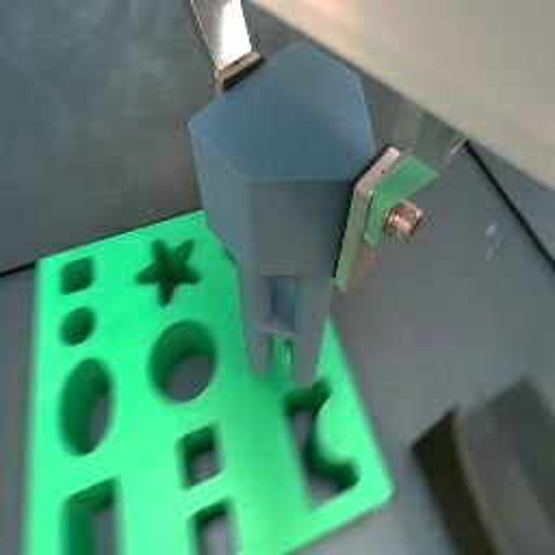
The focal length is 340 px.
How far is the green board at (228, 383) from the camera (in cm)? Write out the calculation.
Physical size ≈ 24.4 cm
Edge pixels: (33, 383), (352, 383)
Apparent size = 352 − 33 = 319 px
Depth = focal length × physical size / apparent size = 340 × 24.4 / 319 = 26.0 cm
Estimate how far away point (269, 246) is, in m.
0.144
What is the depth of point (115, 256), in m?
0.308
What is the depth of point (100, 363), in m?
0.270
